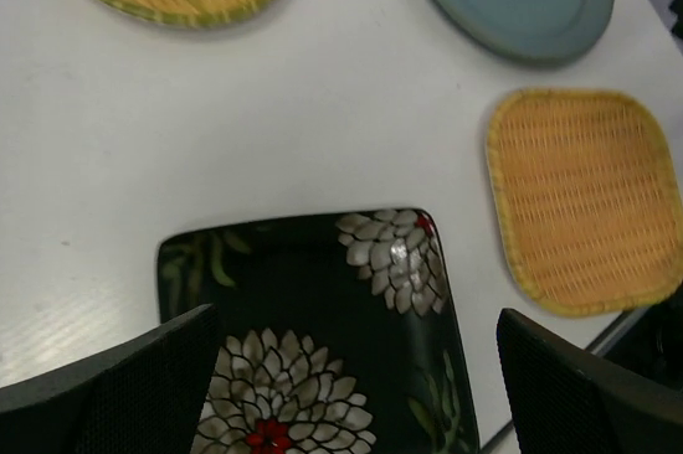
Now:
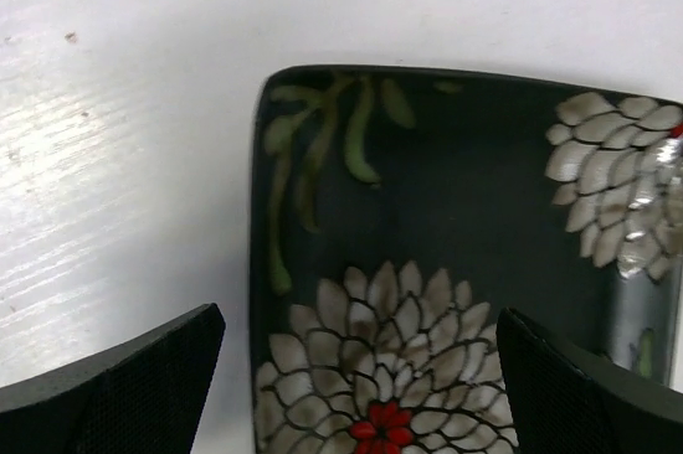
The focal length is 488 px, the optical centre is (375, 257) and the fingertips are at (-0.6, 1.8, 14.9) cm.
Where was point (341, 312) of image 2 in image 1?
[227, 364]
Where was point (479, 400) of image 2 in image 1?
[336, 412]
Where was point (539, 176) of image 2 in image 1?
[343, 265]
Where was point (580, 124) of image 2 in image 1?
[356, 231]
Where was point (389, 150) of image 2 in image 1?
[241, 266]
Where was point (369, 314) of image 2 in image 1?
[245, 363]
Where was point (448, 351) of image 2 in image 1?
[305, 381]
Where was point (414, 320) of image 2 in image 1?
[276, 364]
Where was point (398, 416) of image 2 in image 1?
[277, 428]
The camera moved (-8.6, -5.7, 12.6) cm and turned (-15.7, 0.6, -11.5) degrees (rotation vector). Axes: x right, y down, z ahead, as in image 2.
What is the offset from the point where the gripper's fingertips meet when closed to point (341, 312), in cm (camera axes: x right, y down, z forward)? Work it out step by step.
Match in image 1: (227, 364)
Lens distortion: small
Corrected for the turn = (227, 364) rotated by (15.7, -0.6, 11.5) degrees = (219, 198)
Disparity in x = 219 - 341 = -122 px
Pixels from centre = 219 - 375 = -156 px
Depth = (focal length * move right - pixels from centre * move ahead) / disparity = (488 * (-8.6) - (-156) * 12.6) / (-122) = (-4196.8 - (-1965.6)) / (-122) = -2231.2 / (-122) = 18.3 cm
Right of the camera = (x - centre x) * depth / focal length = (341 - 375) * 18.3 / 488 = -1.3 cm
Down from the camera = (y - centre y) * depth / focal length = (312 - 257) * 18.3 / 488 = 2.1 cm
From the fingertips = (right, down, depth) - fingertips = (-1.3, 2.1, 18.3) - (-0.6, 1.8, 14.9) = (-0.7, 0.3, 3.4) cm
Between the fingers? no
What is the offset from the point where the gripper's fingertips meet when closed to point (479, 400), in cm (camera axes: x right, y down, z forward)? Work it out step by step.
Match in image 1: (336, 412)
Lens distortion: small
Corrected for the turn = (336, 412) rotated by (15.7, -0.6, 11.5) degrees = (317, 264)
Disparity in x = 317 - 479 = -162 px
Pixels from centre = 317 - 375 = -58 px
Depth = (focal length * move right - pixels from centre * move ahead) / disparity = (488 * (-8.6) - (-58) * 12.6) / (-162) = (-4196.8 - (-730.8)) / (-162) = -3466 / (-162) = 21.4 cm
Right of the camera = (x - centre x) * depth / focal length = (479 - 375) * 21.4 / 488 = 4.6 cm
Down from the camera = (y - centre y) * depth / focal length = (400 - 257) * 21.4 / 488 = 6.3 cm
From the fingertips = (right, down, depth) - fingertips = (4.6, 6.3, 21.4) - (-0.6, 1.8, 14.9) = (5.2, 4.5, 6.5) cm
Between the fingers? no
